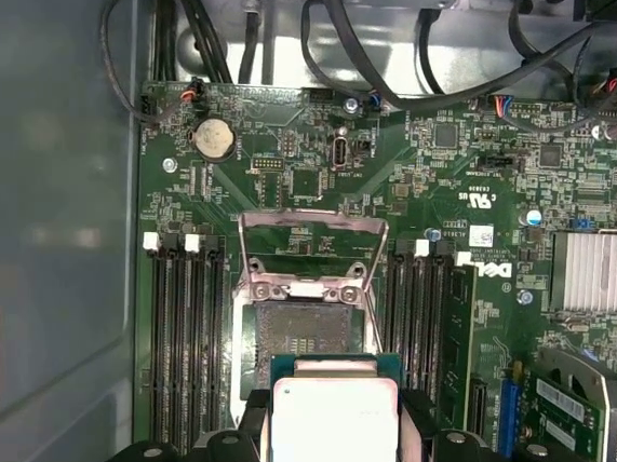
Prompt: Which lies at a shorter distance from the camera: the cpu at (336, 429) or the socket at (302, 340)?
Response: the cpu

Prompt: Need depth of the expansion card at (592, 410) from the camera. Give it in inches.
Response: 6.7 in

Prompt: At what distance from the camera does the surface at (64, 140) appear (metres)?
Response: 0.162 m

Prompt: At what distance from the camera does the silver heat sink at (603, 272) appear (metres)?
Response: 0.225 m

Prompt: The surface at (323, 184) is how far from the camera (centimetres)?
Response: 23.3 cm

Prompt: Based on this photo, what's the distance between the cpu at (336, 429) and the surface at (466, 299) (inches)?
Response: 3.9 in

